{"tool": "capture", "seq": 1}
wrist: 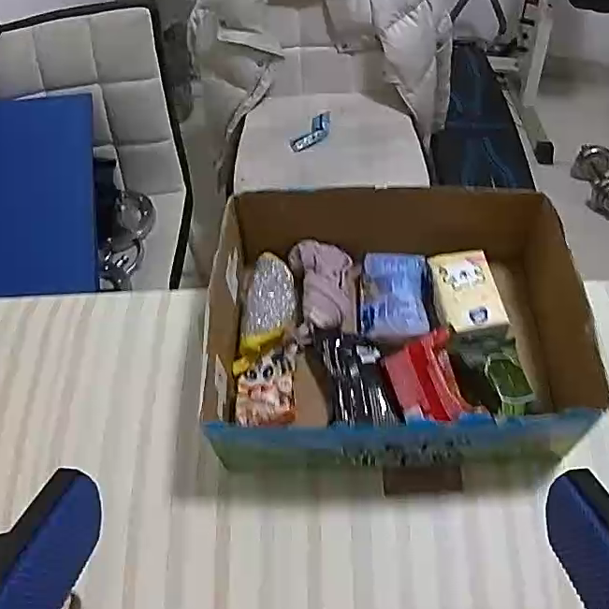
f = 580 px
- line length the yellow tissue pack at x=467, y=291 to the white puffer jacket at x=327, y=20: 0.938 m.
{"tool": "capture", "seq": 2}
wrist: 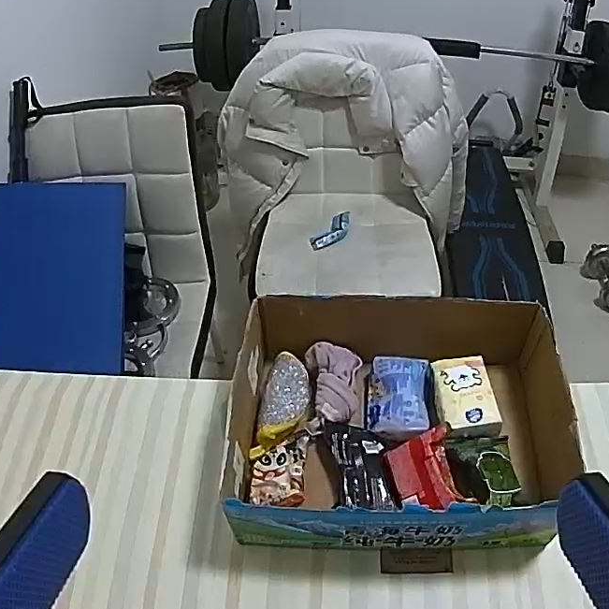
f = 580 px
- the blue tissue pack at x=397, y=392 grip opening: 0.072 m.
